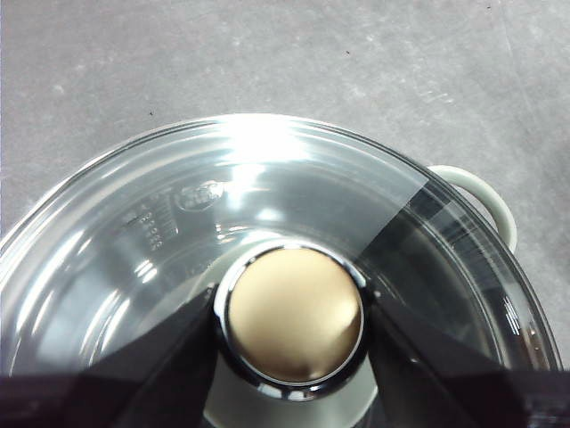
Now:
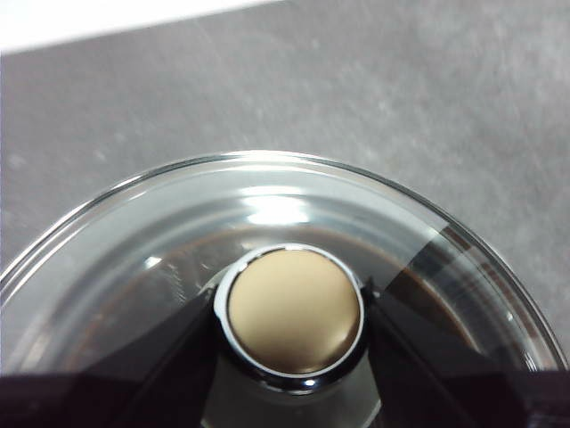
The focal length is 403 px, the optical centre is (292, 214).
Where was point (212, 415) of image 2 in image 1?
moved
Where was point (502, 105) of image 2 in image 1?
[495, 42]
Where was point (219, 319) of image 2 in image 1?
moved
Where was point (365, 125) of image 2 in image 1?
[352, 60]
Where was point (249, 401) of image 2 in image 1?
moved
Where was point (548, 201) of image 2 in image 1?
[537, 143]
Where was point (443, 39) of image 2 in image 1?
out of view
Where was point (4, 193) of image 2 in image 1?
out of view
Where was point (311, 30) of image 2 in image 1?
out of view
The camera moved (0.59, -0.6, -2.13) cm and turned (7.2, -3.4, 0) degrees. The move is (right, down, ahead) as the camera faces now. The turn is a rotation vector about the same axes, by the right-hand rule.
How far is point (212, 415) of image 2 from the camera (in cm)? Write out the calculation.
Same point in image 1: it moved, so can't triangulate
Estimated depth ≈ 11.7 cm
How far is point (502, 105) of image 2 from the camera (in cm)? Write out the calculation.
Same point in image 1: (495, 42)
Lens distortion: small
Corrected for the turn = (495, 42) rotated by (-7.2, 3.4, 0) degrees = (516, 95)
Parallax in x = 516 - 502 = 14 px
Pixels from centre = 516 - 292 = 224 px
Depth = (focal length · move right - pixels from centre · move ahead) / parallax = (403 · 0.59 - 224 · (-2.13)) / 14 = (237.77 - (-477.12)) / 14 = 714.89 / 14 = 51.1 cm
